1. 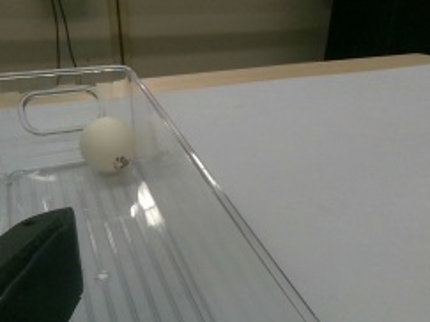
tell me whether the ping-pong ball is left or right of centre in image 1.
Left.
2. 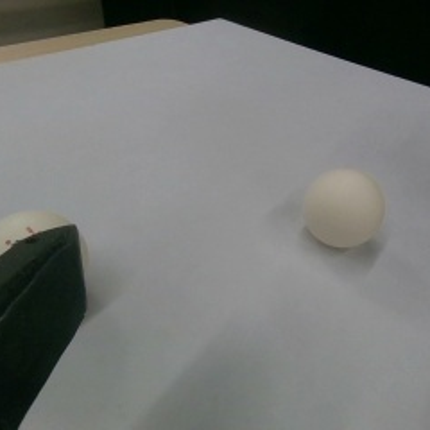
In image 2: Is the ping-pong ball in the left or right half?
Right.
